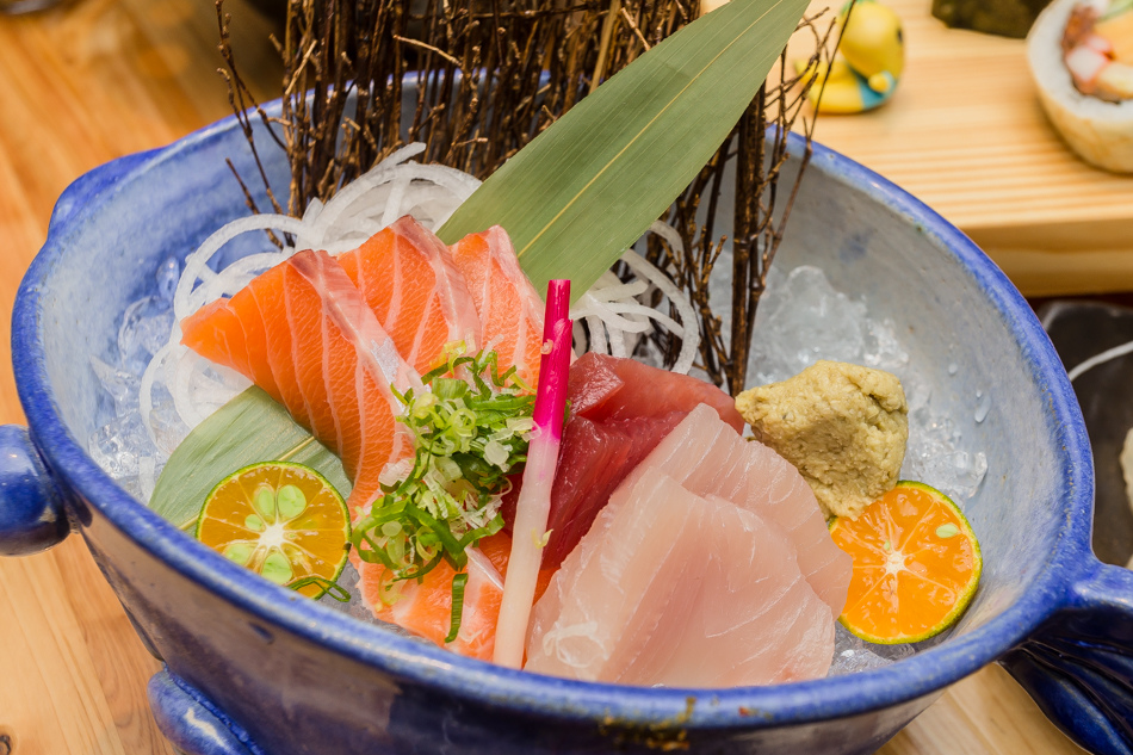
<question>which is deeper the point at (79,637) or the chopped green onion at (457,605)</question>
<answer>The point at (79,637).</answer>
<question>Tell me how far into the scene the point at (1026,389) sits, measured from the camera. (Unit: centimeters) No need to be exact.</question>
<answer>23cm from the camera.</answer>
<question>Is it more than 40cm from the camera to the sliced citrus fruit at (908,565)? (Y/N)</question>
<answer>N</answer>
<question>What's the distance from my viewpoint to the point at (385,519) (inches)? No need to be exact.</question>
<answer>About 8in from the camera.</answer>
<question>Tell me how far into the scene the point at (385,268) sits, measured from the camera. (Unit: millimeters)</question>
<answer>It's about 235mm away.</answer>
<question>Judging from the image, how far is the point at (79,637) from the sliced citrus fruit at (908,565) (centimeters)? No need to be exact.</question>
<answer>Around 16cm.</answer>
